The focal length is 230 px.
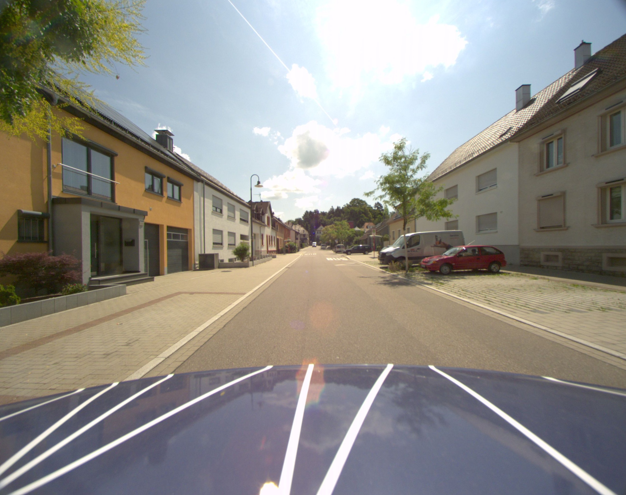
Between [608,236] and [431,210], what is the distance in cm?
642

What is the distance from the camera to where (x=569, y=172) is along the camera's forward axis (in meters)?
10.8

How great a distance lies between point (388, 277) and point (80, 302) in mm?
11772

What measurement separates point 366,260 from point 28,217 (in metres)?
22.9

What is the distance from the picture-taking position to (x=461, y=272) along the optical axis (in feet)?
36.7

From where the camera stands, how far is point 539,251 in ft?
40.0

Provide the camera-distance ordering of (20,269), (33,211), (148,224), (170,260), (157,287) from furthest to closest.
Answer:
(170,260) → (148,224) → (157,287) → (33,211) → (20,269)

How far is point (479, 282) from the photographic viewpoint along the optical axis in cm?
1005

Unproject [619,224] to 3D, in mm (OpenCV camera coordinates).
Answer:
(11830, -883, 9103)

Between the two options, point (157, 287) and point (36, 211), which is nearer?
point (36, 211)

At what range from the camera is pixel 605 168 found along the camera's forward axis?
9.45 metres

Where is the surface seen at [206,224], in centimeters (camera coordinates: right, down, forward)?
(-839, -179, 1830)

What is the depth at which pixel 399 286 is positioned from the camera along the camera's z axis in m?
9.70

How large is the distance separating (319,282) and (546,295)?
7804 mm

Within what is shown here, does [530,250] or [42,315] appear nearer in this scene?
[42,315]

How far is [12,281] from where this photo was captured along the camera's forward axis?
22.0ft

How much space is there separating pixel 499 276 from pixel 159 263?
58.6 feet

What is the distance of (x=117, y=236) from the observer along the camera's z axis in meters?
9.99

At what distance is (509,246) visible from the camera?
552 inches

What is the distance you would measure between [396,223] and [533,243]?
2046cm

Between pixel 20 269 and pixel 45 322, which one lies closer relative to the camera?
pixel 45 322

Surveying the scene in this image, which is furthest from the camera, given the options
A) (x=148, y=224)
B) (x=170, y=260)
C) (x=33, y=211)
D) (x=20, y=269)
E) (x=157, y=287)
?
(x=170, y=260)

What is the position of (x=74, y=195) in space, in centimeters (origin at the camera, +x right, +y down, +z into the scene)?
(-877, -189, 851)
